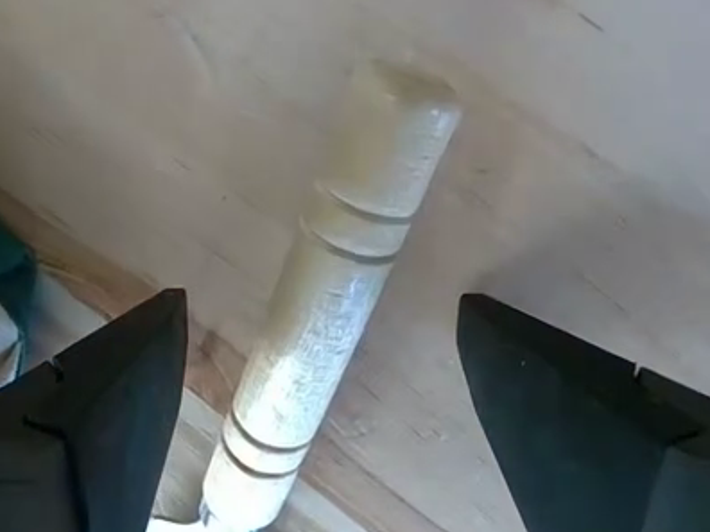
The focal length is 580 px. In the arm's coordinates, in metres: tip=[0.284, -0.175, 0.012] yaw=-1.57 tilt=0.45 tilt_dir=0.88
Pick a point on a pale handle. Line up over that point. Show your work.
Pale handle: pixel (336, 301)
Spot straight below the gripper: (326, 326)
Error right in the image ≈ 0.005 m
Error up in the image ≈ 0.007 m
Image right, in the arm's axes = (cos(yaw), sin(yaw)) = (cos(-1.57), sin(-1.57)) = (0.001, -1.000)
Image up, in the arm's axes = (-sin(yaw), cos(yaw)) = (1.000, 0.001)
Move = error right × image right + error up × image up = 0.005 × (0.001, -1.000) + 0.007 × (1.000, 0.001) = (0.007, -0.005) m
Target = tip + move = (0.284, -0.175) + (0.007, -0.005) = (0.291, -0.180) m
Length of the move = √(0.007² + (-0.005)²) = 0.009 m
Lined up before the move (within 0.02 m)? 0.009 < 0.02, so yes
